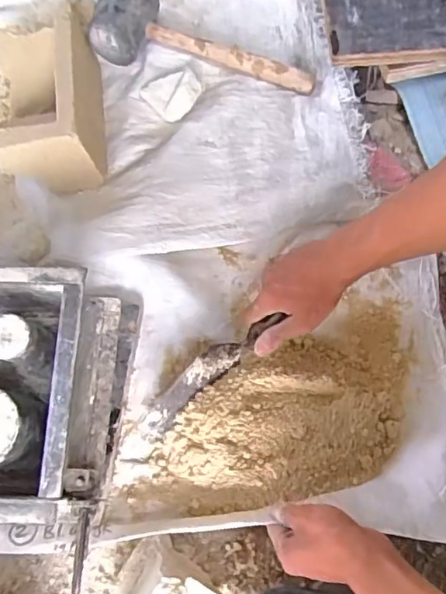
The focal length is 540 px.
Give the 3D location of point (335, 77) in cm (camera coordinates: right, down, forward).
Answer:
(14.3, -27.4, 70.3)

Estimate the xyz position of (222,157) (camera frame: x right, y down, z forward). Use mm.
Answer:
(1, -169, 685)

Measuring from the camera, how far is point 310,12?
730 mm

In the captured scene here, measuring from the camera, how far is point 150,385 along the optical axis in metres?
0.615

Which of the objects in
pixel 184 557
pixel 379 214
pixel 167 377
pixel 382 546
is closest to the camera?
pixel 382 546

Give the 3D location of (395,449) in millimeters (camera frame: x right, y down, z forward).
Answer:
(187, 165, 567)

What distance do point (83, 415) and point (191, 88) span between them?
41.9cm

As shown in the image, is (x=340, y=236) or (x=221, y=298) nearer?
(x=340, y=236)

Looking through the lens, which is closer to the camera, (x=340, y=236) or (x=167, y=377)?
(x=340, y=236)

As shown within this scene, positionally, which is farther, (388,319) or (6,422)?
(388,319)

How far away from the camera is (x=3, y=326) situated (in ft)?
1.732

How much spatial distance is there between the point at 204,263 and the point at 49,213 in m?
0.196

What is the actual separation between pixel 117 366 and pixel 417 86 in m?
0.497

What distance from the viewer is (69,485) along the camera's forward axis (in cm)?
51.7

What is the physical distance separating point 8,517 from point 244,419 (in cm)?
23.8

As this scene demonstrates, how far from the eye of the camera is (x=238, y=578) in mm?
539

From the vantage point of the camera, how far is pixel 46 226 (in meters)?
0.677

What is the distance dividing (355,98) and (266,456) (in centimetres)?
45.3

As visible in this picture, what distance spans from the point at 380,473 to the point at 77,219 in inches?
17.92

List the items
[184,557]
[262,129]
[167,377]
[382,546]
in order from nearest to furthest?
1. [382,546]
2. [184,557]
3. [167,377]
4. [262,129]

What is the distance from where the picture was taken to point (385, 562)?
386mm

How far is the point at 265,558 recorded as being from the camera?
54.3 centimetres

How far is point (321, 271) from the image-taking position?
517 millimetres
